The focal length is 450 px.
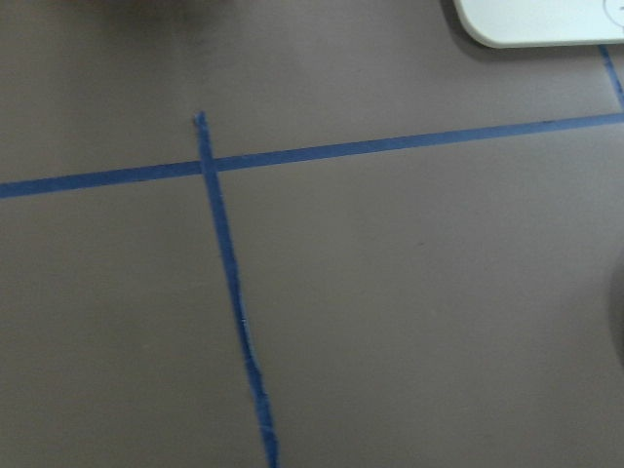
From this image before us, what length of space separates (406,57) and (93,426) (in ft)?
1.172

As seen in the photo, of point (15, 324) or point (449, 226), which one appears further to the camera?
point (449, 226)

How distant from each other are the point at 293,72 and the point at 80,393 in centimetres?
26.8

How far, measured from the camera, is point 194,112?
328 millimetres

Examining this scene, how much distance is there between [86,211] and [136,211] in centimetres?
3.1

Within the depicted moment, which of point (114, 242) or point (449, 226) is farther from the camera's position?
point (449, 226)

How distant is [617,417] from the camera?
0.359 meters

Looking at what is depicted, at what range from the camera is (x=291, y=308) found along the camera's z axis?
12.36 inches

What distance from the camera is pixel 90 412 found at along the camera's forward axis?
0.894ft

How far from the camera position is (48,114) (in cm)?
30.3

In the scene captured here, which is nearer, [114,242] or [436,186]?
[114,242]

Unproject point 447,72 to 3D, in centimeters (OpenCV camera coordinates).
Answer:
(11.6, -14.1, 39.1)

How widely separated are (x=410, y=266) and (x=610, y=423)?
0.672ft

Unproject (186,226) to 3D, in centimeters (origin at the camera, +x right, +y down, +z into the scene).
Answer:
(-8.6, -0.7, 31.0)

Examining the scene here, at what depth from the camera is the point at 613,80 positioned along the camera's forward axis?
44.0cm

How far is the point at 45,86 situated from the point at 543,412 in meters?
0.430

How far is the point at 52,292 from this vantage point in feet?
0.924

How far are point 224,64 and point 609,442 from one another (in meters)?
0.416

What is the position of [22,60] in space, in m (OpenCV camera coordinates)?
(-0.197, -0.119, 0.306)

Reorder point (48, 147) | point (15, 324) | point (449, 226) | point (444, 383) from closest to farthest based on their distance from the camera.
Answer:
point (15, 324) → point (48, 147) → point (444, 383) → point (449, 226)

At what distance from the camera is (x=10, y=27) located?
30.8 cm

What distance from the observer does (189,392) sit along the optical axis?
288 mm

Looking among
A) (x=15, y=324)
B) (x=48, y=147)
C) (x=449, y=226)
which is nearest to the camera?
(x=15, y=324)
